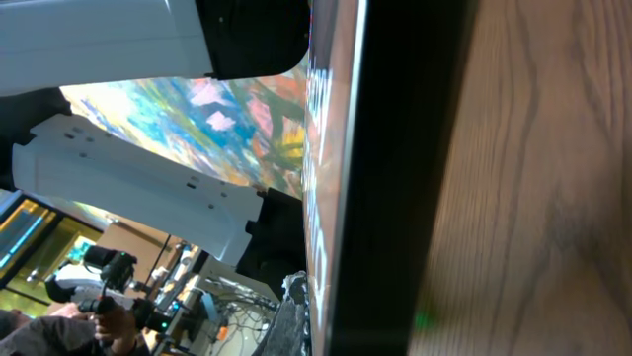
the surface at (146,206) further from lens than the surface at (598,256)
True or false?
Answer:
true
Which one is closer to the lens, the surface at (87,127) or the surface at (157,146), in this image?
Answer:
The surface at (87,127) is closer to the camera.
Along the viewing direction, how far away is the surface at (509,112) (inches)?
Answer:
It's 13.7 in away.
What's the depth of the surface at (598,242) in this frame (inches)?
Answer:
About 8.3 in.
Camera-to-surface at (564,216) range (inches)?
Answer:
9.4 in.
